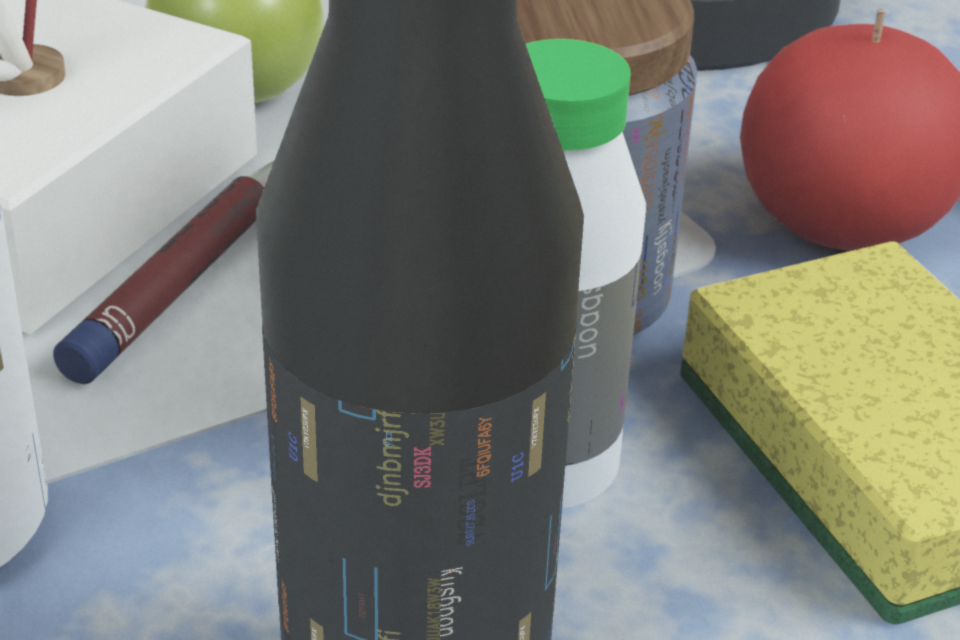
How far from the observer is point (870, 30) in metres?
0.53

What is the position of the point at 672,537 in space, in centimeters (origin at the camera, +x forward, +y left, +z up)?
(44.4, -5.0, -5.7)

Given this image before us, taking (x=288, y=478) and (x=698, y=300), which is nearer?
(x=288, y=478)

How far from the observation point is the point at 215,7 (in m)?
0.58

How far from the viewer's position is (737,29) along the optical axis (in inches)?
25.06

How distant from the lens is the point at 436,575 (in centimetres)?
32.7

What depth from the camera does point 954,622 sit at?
0.42m

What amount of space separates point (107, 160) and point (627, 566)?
0.20 m

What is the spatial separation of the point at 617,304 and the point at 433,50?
15.5 centimetres

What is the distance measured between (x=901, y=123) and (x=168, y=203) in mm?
229

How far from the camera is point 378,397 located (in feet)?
0.99

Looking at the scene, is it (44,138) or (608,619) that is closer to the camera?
(608,619)

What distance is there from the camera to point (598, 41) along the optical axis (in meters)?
0.45

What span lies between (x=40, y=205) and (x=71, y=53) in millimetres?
79

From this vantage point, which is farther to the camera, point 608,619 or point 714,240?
point 714,240

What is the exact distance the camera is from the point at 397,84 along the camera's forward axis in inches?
10.93

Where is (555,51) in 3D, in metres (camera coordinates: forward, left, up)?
(0.404, -0.018, 0.064)
